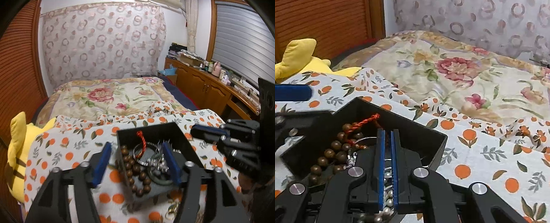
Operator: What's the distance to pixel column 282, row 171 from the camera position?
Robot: about 200mm
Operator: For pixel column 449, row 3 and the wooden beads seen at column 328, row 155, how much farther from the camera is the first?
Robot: about 1481mm
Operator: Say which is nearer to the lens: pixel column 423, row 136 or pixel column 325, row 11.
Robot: pixel column 423, row 136
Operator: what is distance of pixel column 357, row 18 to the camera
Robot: about 1067mm
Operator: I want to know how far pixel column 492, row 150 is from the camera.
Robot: about 243mm
